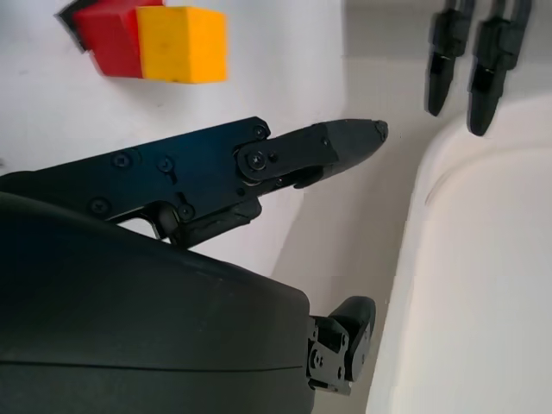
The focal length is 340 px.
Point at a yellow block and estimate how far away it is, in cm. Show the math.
Location: (183, 44)
Edges: (141, 44), (226, 44)
Size in pixels = 226 - 141 = 85 px
Physical size ~ 6.3 cm
Depth = focal length * physical size / size in pixels = 340 * 6.3 / 85 = 25.2 cm
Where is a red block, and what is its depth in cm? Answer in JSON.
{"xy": [108, 39], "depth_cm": 25.5}
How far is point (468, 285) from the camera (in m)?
0.593
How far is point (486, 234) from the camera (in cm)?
64.6
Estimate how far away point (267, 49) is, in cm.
53.3
